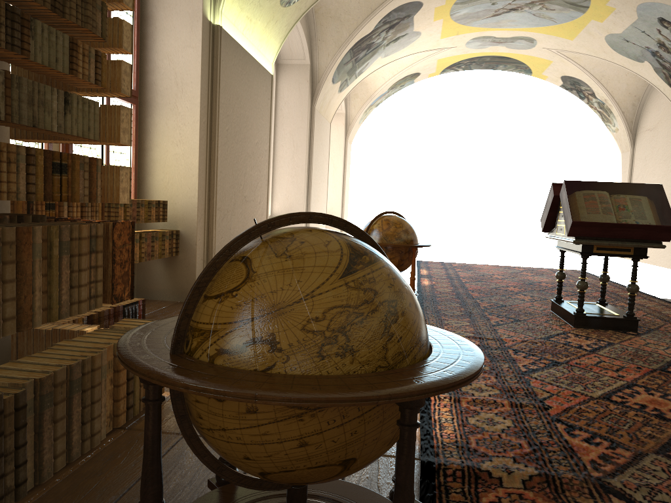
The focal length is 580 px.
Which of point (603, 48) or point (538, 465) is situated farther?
point (603, 48)

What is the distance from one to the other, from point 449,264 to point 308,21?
740 cm

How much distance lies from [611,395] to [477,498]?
2.39m

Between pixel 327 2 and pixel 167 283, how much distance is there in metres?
9.31

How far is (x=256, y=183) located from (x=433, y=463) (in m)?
8.20

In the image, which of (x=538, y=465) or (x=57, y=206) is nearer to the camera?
(x=538, y=465)

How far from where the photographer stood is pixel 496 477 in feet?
10.4

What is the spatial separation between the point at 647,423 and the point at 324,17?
13189mm

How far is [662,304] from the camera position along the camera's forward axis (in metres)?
10.3

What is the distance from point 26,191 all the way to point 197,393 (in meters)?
2.23

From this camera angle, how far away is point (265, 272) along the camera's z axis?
5.87ft

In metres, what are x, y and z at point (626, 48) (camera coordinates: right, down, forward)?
(8.79, -6.47, 17.54)

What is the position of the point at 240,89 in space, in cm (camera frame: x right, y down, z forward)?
(-155, -283, 947)

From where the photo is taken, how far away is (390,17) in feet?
50.8

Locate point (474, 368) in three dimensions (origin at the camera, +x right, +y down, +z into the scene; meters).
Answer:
(0.44, 0.33, 1.82)

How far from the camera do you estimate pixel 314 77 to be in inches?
625

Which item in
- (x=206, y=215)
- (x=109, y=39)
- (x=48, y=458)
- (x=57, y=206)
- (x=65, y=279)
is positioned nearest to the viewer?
(x=48, y=458)

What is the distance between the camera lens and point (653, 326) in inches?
317

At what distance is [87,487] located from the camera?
2.92 metres

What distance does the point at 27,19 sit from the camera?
3055 mm

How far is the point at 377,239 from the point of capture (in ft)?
27.3

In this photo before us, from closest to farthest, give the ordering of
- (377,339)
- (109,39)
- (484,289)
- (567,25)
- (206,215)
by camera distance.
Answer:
(377,339)
(109,39)
(206,215)
(484,289)
(567,25)
